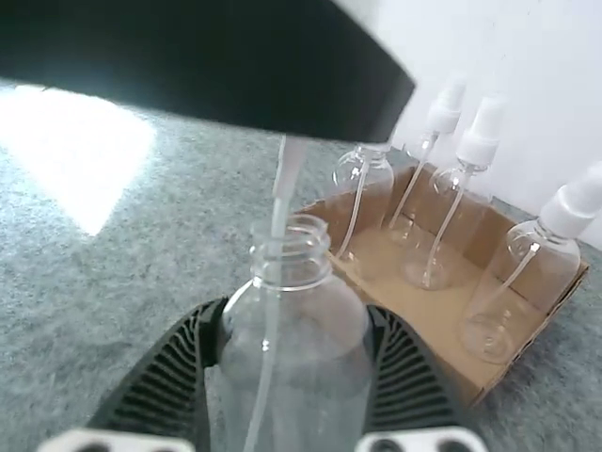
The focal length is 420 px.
Query: Now find how far the surface at (130, 133) is from the surface at (505, 211). Tell me briefly.
Result: Straight-line distance, the surface at (505, 211) to the surface at (130, 133): 417mm.
Query: Note to self: check how much farther the surface at (528, 31) is from the camera than the surface at (388, 422). Answer in a sentence.
Result: How much farther the surface at (528, 31) is than the surface at (388, 422) from the camera: 323mm.
Query: In this image, is the surface at (500, 168) over 900mm away from the camera?
Result: no
Query: Please report the distance between the lens and the surface at (505, 211). Answer in a sentence.
Result: The surface at (505, 211) appears at a camera distance of 464mm.
Query: How far does the surface at (533, 103) lie from the point of view of this shot? Answer in a sentence.
Result: The estimated depth of the surface at (533, 103) from the camera is 426mm.
Query: Which one's further back, the surface at (130, 133) or the surface at (268, 395)? Answer in a sentence.
Result: When the surface at (130, 133) and the surface at (268, 395) are compared by camera distance, the farther is the surface at (130, 133).
Query: If I drew a straight line from the surface at (533, 103) to the surface at (528, 31), how long would it be? Tell me briefly.
Result: Straight-line distance, the surface at (533, 103) to the surface at (528, 31): 68mm.
